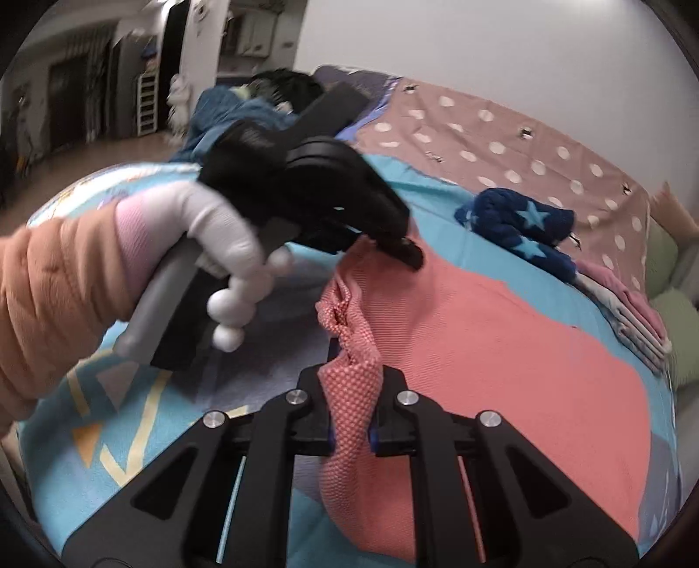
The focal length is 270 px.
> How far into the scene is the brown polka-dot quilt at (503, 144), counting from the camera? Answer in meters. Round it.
around 0.92 meters
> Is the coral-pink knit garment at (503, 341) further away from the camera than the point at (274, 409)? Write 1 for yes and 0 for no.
1
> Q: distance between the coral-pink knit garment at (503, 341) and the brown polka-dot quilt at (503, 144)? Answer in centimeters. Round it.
around 109 centimeters
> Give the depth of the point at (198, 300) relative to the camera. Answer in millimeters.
around 117 millimeters
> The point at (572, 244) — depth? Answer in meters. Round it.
around 0.69 meters
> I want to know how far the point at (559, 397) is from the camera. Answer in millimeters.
around 163 millimeters
